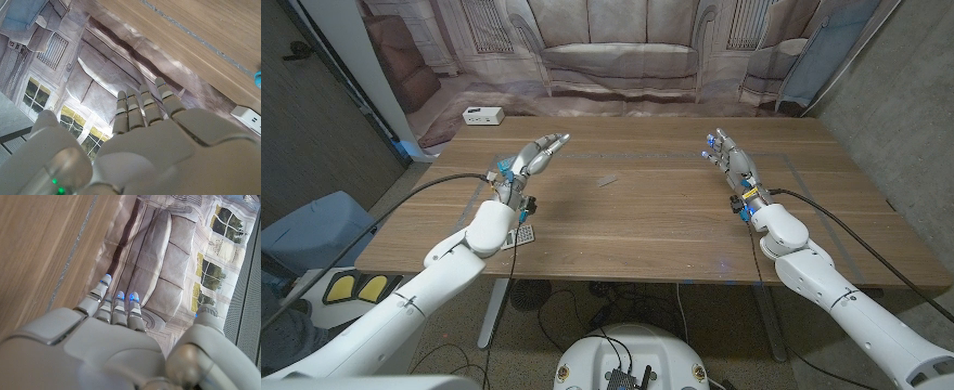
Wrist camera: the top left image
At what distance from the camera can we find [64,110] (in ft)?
2.20

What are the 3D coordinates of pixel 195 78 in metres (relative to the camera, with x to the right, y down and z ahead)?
(0.301, -0.081, 0.577)

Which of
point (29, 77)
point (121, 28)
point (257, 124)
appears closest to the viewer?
point (257, 124)

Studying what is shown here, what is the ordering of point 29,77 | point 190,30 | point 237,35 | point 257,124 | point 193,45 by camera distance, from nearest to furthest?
point 237,35, point 190,30, point 193,45, point 257,124, point 29,77

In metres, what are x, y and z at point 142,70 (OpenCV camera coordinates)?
(0.060, -0.123, 0.614)

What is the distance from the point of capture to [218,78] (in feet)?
1.45

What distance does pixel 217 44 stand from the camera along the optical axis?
0.947ft

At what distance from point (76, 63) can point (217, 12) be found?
612mm

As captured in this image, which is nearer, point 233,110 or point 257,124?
point 257,124

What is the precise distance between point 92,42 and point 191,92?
0.54m

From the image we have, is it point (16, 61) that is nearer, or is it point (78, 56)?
point (78, 56)

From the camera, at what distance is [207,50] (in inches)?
13.21

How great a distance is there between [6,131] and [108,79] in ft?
5.09

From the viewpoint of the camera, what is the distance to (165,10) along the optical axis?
0.31 metres

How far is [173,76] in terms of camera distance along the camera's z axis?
23.87 inches

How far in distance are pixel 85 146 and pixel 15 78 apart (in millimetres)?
662

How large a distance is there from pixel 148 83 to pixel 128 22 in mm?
285

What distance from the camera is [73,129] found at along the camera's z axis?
755 mm

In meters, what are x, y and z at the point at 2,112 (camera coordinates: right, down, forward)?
(-1.264, 0.141, 1.142)

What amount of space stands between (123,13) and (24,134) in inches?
71.08

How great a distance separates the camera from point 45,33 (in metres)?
0.73

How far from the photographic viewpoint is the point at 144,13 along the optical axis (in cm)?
40.6
